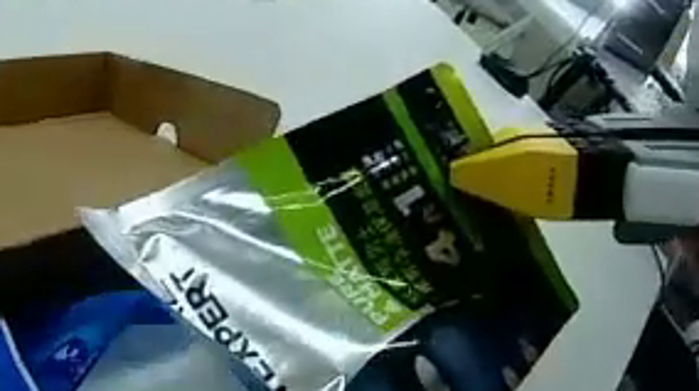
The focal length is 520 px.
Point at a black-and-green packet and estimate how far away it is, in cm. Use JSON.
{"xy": [331, 237], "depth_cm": 16.3}
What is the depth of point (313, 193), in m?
0.168
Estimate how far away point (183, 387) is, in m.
0.188
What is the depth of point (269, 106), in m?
0.238
